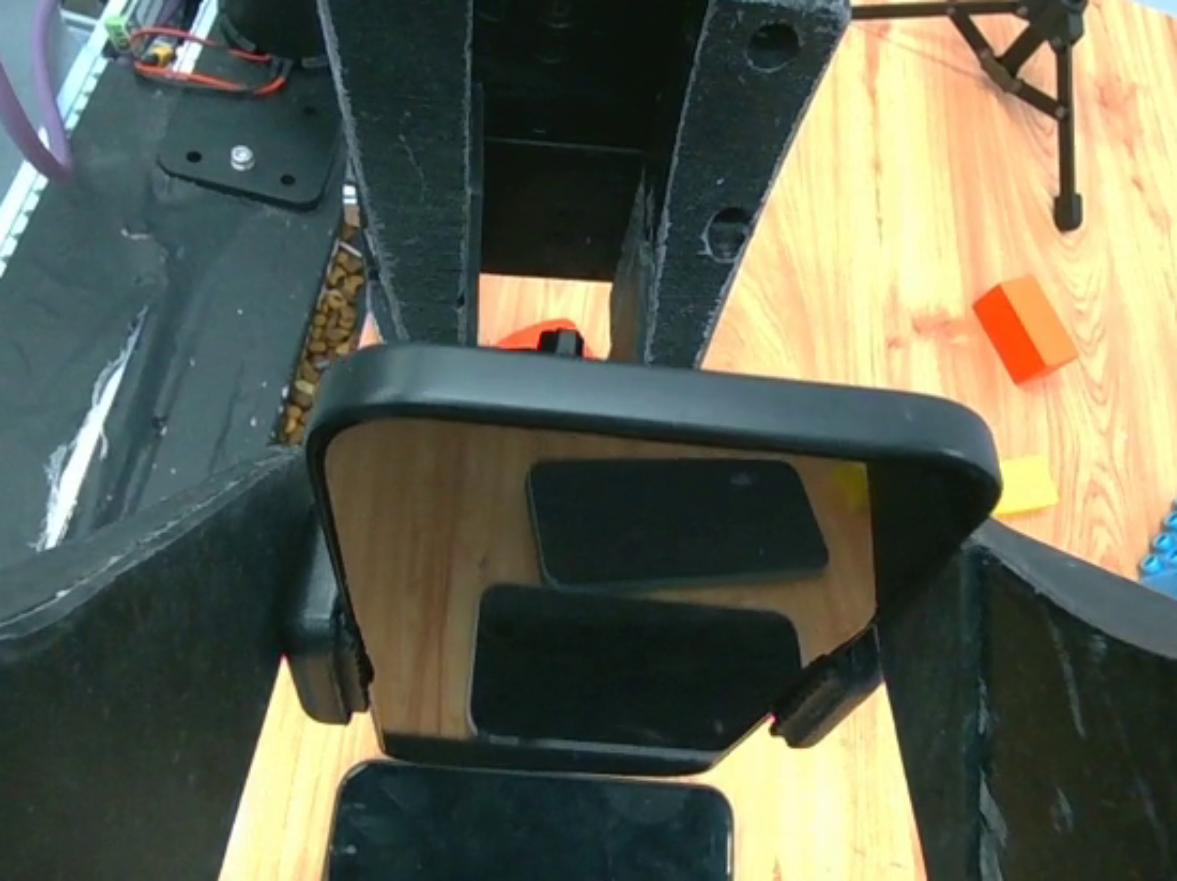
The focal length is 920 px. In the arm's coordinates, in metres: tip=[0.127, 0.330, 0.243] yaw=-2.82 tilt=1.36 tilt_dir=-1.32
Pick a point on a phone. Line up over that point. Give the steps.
Phone: at (692, 518)
Spot straight below the gripper: (422, 674)
Offset right in the image ~ 0.000 m
Offset up in the image ~ -0.021 m (measured in the arm's xy plane; from this camera angle, the point appears above the landing spot)
Image right, in the arm's axes = (cos(yaw), sin(yaw)) = (cos(-2.82), sin(-2.82)) = (-0.949, -0.316)
Image up, in the arm's axes = (-sin(yaw), cos(yaw)) = (0.316, -0.949)
Move = offset right * image right + offset up * image up = 0.000 * (-0.949, -0.316) + (-0.021) * (0.316, -0.949) = (-0.007, 0.020) m
Goal = tip + move = (0.127, 0.330) + (-0.007, 0.020) = (0.120, 0.350) m
Distance to move = sqrt((-0.007)**2 + 0.020**2) = 0.021 m
Lined up to begin with (within 0.02 m)? 0.021 >= 0.02, so no
